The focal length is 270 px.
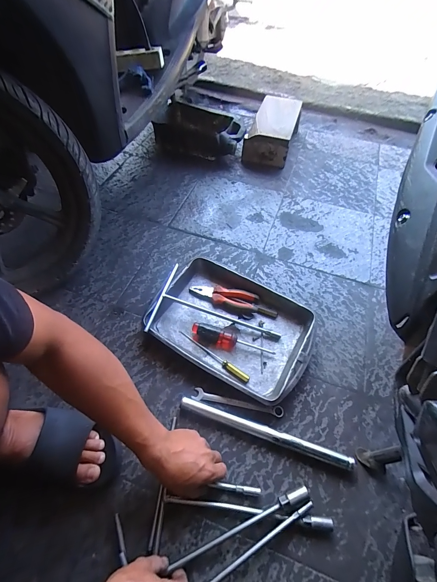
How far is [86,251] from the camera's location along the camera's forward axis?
66.8cm

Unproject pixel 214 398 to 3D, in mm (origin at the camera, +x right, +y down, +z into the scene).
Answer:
(-9, 221, 554)

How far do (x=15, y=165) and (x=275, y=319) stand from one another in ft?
2.119

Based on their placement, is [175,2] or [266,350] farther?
[175,2]

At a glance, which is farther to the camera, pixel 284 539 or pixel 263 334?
pixel 263 334

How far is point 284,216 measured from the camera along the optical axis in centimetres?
86.2

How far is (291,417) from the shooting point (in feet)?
1.775

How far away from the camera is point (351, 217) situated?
854 millimetres

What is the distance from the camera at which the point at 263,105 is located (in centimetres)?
102.9

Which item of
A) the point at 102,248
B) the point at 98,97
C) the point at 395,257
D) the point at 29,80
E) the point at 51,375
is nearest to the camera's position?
the point at 51,375

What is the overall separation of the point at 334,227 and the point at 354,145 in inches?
19.63

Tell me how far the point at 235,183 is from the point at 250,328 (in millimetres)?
560

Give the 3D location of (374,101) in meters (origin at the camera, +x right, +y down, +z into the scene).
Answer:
(0.800, -0.971, 1.385)

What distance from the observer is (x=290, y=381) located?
537mm

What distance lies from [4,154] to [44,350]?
1.449 ft

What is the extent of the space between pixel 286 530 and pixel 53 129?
827mm

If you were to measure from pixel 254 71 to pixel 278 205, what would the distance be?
120.4 cm

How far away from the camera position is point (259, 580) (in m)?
0.415

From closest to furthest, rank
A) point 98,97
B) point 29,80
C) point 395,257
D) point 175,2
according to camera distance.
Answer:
point 395,257
point 29,80
point 98,97
point 175,2

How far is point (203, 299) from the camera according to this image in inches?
26.88

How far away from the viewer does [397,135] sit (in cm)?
124.1

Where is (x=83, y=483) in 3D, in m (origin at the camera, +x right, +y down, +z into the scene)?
(-0.227, 0.324, 0.456)
